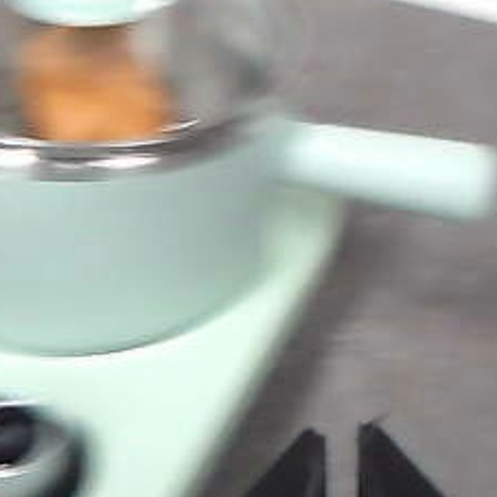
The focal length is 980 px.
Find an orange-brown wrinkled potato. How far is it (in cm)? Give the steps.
Location: (88, 90)
Endpoints: (20, 84), (163, 84)
Size in pixels = 163 - 20 = 143 px
True size ≈ 5.3 cm
Depth = focal length · true size / size in pixels = 980 · 5.3 / 143 = 36.3 cm
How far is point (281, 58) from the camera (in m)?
0.366
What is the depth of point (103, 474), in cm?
32.5
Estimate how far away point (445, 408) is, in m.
0.438
